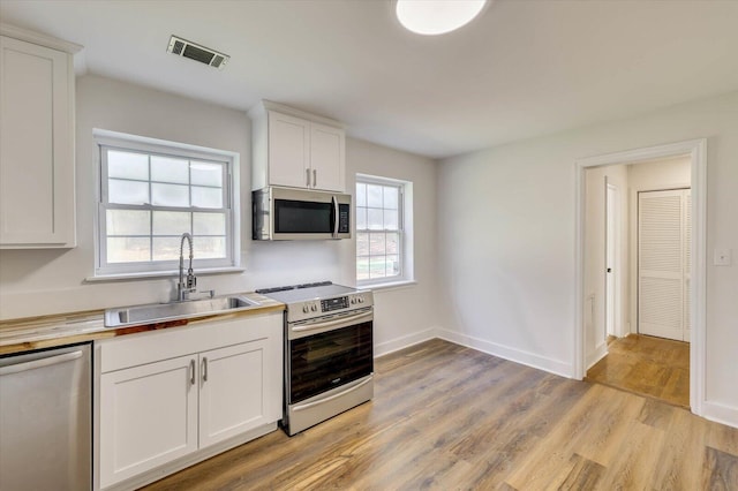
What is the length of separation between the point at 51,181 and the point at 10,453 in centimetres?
131

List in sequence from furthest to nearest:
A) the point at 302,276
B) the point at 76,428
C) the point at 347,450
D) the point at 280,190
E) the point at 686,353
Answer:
the point at 686,353, the point at 302,276, the point at 280,190, the point at 347,450, the point at 76,428

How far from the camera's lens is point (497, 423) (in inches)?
94.9

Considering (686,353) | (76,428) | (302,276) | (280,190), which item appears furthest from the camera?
(686,353)

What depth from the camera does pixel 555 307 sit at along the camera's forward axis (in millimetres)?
3295

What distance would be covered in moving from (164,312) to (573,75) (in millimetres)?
3156

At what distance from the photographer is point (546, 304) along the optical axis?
11.0ft

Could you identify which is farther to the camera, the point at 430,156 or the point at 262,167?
the point at 430,156

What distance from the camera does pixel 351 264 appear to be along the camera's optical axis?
137 inches

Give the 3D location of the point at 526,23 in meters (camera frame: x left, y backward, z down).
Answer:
(-0.76, -1.58, -1.08)

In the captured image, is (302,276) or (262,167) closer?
(262,167)

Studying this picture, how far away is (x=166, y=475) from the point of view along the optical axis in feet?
6.23

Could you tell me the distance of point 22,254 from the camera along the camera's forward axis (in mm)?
1896

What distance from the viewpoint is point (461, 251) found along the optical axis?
4121 millimetres

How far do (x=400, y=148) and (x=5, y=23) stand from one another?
308 cm

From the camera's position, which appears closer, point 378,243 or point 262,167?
point 262,167

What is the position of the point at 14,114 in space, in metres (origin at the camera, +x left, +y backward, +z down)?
(1.80, -1.65, -0.66)

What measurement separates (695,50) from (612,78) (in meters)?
0.39

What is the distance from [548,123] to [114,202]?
11.7 ft

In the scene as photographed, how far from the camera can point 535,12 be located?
1494 millimetres

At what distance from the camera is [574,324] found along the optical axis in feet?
10.3

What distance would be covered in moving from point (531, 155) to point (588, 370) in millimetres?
2314

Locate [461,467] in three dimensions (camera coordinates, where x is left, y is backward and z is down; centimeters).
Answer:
(-56, -197, 134)
